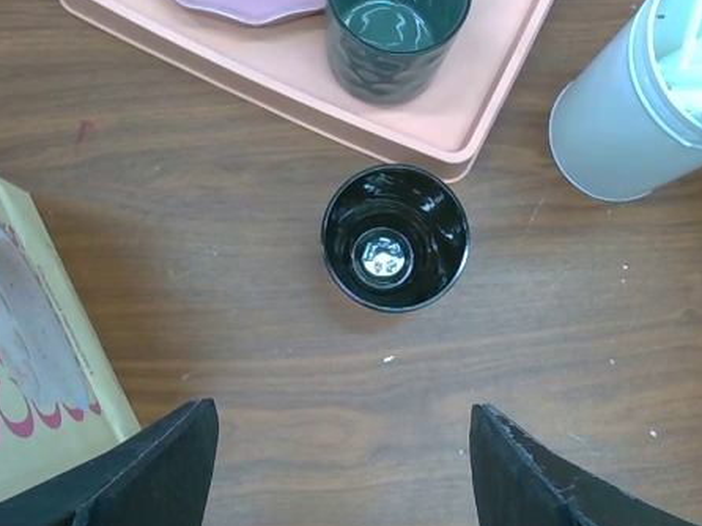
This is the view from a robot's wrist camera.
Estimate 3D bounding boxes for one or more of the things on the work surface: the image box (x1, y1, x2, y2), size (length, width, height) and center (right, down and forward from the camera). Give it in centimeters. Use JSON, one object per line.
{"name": "black cup", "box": [321, 164, 469, 312], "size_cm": [8.7, 8.6, 9.1], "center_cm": [2.6, -1.0, 42.2]}

